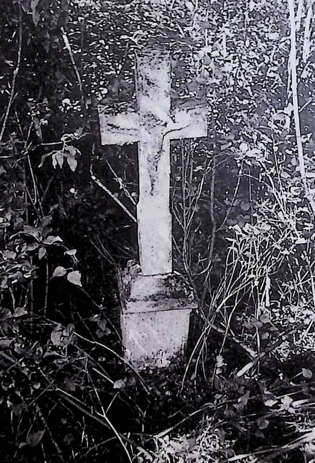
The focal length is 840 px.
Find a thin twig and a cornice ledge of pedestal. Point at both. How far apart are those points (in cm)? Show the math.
Thin twig: pixel (73, 63), depth ≈ 351.1 cm
Cornice ledge of pedestal: pixel (153, 292), depth ≈ 370.4 cm
Gap in the image plane ≈ 103.0 cm
Depth gap = 370.4 - 351.1 = 19.3 cm
Total distance = √(gap in the image plane² + depth gap²) = √(103.0² + 19.3²) = 104.8 cm
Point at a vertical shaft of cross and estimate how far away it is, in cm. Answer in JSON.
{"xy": [155, 164], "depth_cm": 362.3}
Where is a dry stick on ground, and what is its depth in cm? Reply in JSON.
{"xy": [116, 355], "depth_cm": 368.4}
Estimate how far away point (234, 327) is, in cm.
374.4
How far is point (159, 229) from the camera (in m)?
3.665
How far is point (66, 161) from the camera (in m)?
3.573
